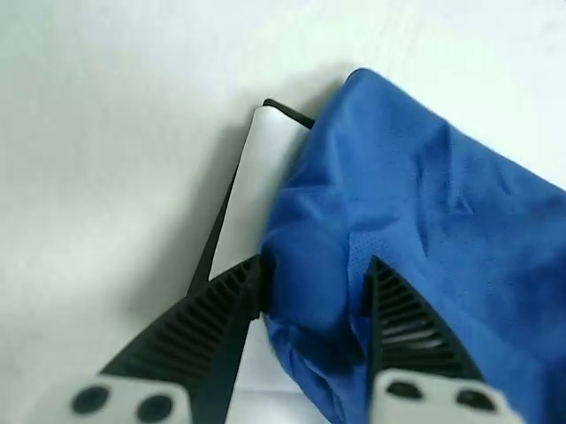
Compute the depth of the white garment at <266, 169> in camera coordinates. Looks like 168 mm.
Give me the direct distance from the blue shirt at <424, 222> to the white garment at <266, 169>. My estimate is 79 mm.
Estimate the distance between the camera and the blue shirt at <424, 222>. 188 mm, roughly.
